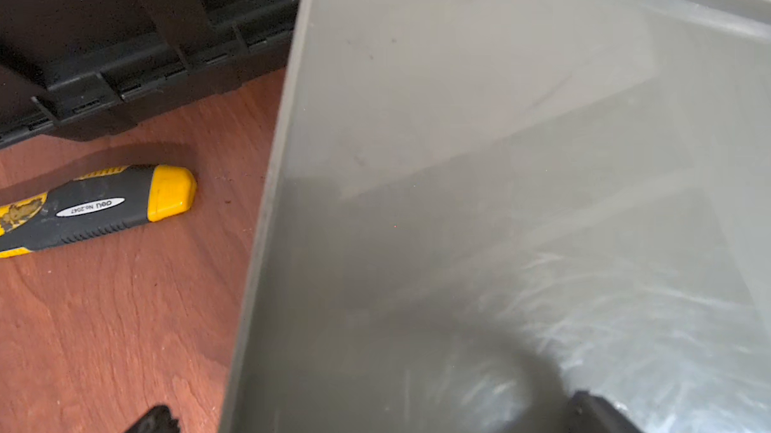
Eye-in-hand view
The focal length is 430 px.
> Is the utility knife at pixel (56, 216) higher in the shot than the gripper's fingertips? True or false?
true
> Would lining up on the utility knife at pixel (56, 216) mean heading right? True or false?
false
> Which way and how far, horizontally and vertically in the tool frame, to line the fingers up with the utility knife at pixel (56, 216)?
7.6 inches to the left / 2.0 inches down
